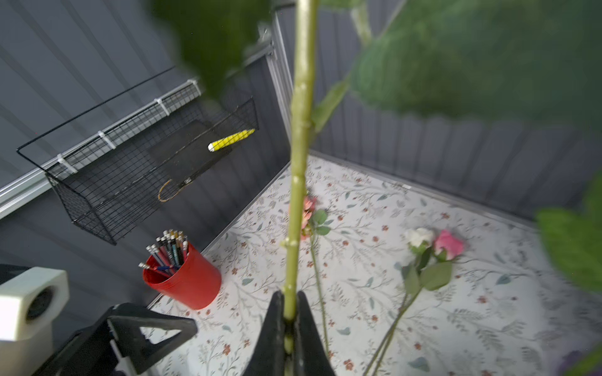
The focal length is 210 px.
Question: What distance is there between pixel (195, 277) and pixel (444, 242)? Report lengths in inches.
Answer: 21.5in.

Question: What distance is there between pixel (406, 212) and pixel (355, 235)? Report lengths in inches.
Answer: 5.8in.

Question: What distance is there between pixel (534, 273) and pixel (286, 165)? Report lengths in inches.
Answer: 28.4in.

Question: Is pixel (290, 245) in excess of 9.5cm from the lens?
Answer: No.

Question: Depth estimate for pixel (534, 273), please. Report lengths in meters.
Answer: 0.410m.

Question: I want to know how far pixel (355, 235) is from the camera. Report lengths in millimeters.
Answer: 554mm.

